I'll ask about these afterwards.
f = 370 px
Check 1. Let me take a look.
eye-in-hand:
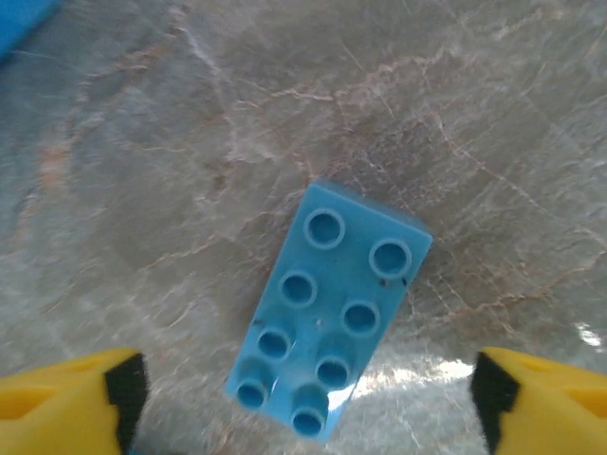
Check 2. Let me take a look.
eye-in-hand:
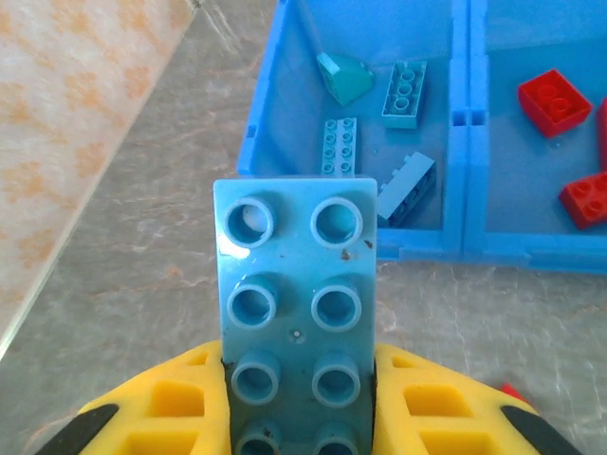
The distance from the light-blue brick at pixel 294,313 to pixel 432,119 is 32 centimeters.
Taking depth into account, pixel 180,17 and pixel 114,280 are 46 centimeters apart.
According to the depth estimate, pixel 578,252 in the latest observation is 23 centimeters from the camera.
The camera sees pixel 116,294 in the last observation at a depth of 40 centimeters.
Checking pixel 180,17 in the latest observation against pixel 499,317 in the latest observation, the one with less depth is pixel 499,317 in the latest observation.
